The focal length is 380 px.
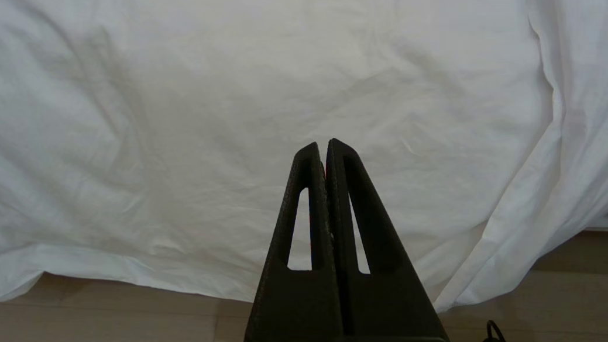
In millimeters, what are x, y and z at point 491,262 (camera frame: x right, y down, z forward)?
(194, 94, 402)

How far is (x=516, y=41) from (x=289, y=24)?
0.736 feet

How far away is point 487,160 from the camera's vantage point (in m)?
0.39

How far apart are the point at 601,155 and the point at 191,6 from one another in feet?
1.35

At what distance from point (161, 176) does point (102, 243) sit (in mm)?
158

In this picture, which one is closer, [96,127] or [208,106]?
[208,106]

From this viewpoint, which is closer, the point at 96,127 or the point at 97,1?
the point at 97,1

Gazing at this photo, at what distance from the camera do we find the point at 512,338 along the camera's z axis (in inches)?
29.95

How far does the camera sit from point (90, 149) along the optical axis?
1.428 feet

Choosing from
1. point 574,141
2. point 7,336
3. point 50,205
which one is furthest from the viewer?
point 7,336

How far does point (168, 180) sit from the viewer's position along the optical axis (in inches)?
17.17

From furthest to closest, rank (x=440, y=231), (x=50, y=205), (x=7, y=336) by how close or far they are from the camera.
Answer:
(x=7, y=336), (x=50, y=205), (x=440, y=231)

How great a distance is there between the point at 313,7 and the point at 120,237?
1.227 ft

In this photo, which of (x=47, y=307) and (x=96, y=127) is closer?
(x=96, y=127)

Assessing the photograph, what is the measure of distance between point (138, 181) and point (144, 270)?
0.16 metres

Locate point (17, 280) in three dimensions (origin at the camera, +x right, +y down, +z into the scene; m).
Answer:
(-0.421, 0.161, 0.543)

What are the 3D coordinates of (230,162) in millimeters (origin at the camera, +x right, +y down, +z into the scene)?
(-80, -9, 412)

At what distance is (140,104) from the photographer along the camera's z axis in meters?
0.40

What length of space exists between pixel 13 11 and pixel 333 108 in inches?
13.89

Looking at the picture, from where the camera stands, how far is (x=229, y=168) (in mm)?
416

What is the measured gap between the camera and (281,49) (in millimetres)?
379

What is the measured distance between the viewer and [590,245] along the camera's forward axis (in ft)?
2.91

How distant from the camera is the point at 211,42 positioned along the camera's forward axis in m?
0.38
